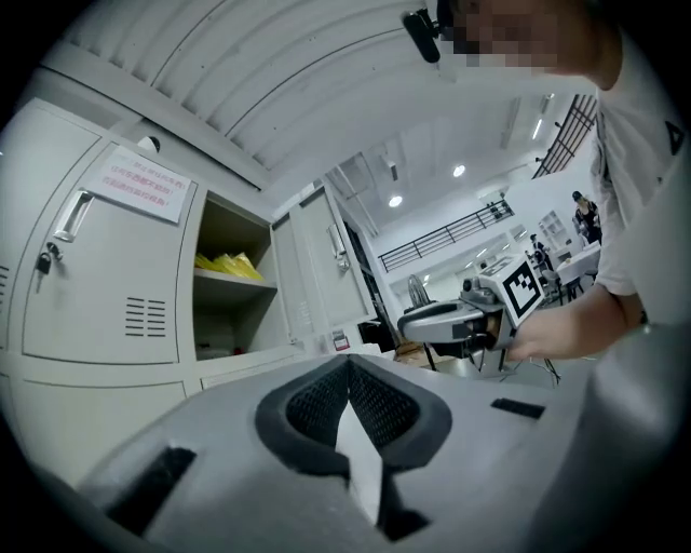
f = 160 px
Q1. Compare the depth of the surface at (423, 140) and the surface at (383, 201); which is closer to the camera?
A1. That's the surface at (423, 140).

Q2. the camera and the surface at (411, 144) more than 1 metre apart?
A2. yes

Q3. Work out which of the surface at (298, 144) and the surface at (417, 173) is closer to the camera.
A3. The surface at (298, 144), by the look of it.

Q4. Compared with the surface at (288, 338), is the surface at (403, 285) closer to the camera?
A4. no

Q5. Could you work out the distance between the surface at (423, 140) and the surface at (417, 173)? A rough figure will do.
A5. ~1.1 metres

